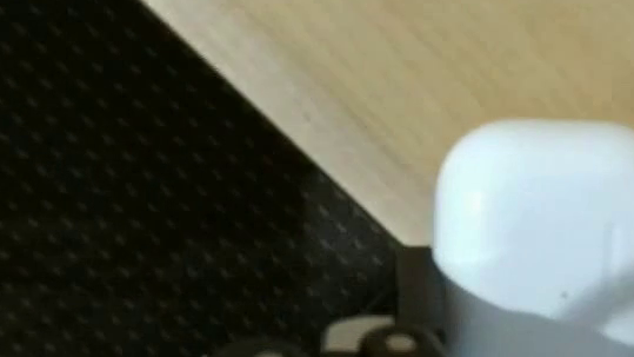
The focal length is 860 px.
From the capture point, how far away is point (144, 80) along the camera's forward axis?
0.961 metres

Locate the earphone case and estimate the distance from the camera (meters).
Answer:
(556,215), 0.145 meters

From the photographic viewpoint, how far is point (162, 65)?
37.67 inches

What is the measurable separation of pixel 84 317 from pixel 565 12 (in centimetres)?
92.5

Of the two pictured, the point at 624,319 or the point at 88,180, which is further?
the point at 88,180

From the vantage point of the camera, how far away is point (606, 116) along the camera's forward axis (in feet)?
0.602

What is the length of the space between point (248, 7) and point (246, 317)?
859mm

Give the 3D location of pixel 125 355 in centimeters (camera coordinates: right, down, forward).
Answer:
(-22.3, 20.8, 103.4)

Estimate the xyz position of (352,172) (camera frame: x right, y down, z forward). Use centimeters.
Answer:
(0.9, -0.1, 22.2)

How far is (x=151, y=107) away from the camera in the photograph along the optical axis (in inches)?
38.10

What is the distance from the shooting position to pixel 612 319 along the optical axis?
0.145 metres

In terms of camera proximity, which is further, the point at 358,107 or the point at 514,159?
the point at 358,107

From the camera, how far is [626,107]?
183mm

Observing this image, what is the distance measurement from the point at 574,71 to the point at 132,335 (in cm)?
91.2

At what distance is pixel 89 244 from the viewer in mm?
1006

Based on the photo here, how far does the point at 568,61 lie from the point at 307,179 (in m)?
0.798

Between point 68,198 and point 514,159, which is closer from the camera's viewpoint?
point 514,159

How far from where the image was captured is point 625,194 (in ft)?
0.473
